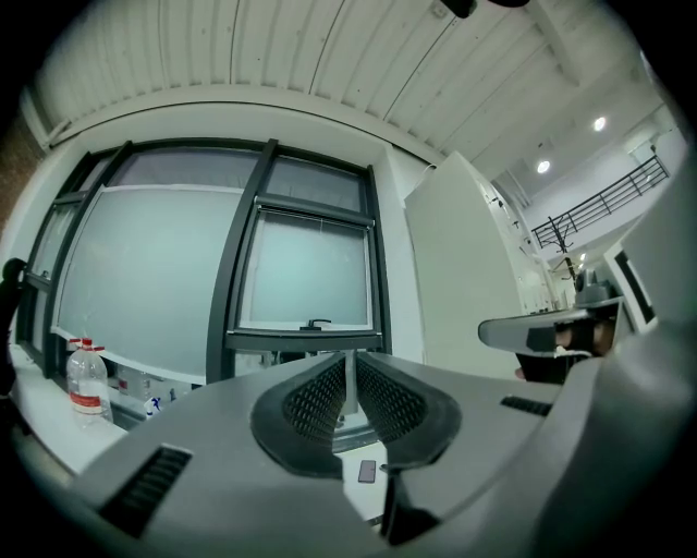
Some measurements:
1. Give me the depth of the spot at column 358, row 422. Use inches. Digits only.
37.2
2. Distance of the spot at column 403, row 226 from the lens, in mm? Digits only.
939
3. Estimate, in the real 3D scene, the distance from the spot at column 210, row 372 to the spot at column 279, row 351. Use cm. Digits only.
33.7
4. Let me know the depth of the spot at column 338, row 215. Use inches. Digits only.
42.7
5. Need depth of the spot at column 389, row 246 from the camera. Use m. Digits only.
1.073
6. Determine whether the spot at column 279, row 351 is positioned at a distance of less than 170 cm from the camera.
Yes.
